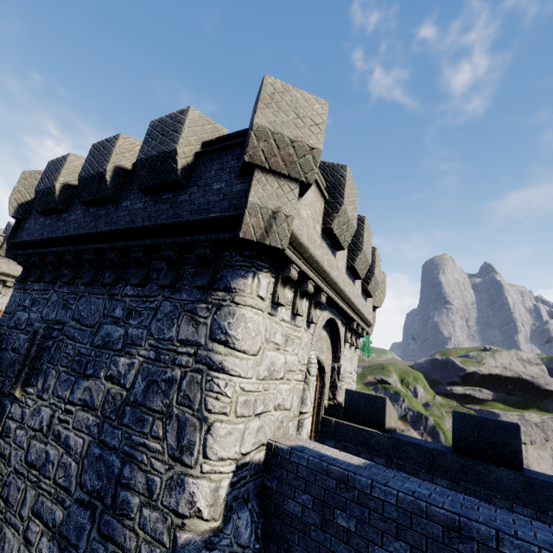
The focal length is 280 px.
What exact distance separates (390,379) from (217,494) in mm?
65891

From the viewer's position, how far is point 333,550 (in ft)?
13.9

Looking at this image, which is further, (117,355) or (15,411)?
(15,411)

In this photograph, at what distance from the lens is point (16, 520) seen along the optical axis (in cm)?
567

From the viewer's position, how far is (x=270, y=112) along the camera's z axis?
495cm

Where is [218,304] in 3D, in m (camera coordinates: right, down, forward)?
(-1.09, 0.53, 5.17)

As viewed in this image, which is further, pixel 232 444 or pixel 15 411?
pixel 15 411

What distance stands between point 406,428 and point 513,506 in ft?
159

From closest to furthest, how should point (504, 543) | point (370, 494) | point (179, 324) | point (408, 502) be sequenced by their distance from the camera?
point (504, 543) < point (408, 502) < point (370, 494) < point (179, 324)

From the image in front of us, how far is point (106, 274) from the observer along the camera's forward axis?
23.6 feet

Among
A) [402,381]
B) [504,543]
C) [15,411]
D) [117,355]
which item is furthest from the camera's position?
[402,381]

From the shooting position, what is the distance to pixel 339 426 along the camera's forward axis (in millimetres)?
8586

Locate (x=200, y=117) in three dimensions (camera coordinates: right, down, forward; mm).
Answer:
(-1738, -3664, 6355)

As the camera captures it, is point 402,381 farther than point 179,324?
Yes

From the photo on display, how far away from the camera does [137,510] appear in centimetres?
450

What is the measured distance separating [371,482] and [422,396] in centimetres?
6923

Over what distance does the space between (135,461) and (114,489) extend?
0.61 m

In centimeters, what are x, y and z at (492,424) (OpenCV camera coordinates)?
(528, 362, 675)

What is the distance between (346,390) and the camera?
29.8 ft

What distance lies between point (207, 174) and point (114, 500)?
20.5ft

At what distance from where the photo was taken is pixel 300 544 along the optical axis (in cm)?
453

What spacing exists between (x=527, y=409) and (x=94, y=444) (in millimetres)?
84991

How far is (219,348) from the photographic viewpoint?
4828 millimetres
